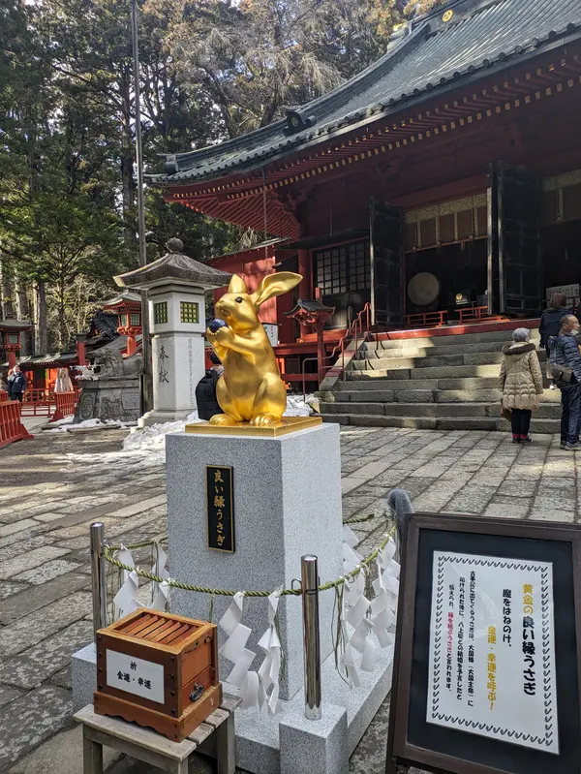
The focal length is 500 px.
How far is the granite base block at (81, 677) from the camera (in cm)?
196.0
